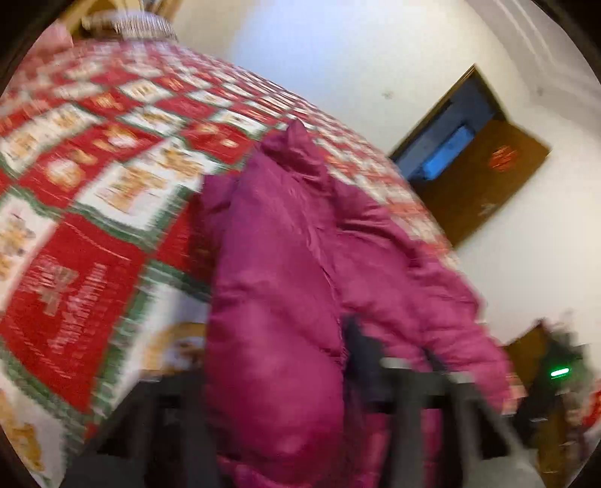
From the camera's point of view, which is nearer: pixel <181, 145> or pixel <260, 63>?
The closer one is pixel <181, 145>.
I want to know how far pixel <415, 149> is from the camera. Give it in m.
About 3.6m from the camera.
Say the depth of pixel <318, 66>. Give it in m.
Its depth is about 1.5m.
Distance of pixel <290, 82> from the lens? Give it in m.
It's 1.6m away.
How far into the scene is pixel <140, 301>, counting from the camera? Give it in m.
Looks like 0.1m.
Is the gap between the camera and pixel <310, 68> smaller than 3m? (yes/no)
yes
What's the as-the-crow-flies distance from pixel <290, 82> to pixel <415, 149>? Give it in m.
The distance is about 3.0m.
